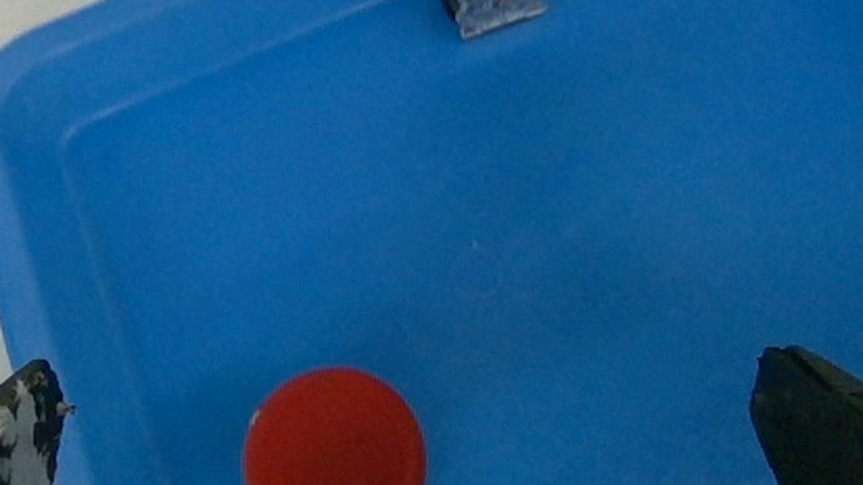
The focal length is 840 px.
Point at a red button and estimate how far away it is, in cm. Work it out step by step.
Pixel: (335, 463)
Edges: (243, 465), (427, 465)
Size in pixels = 427 - 243 = 184 px
Real size ≈ 3.8 cm
Distance from the camera = focal length · real size / size in pixels = 840 · 3.8 / 184 = 17.3 cm
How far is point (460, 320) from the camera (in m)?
0.257
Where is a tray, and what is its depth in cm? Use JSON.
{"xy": [30, 176], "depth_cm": 26.9}
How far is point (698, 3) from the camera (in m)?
0.294
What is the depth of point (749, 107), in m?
0.277
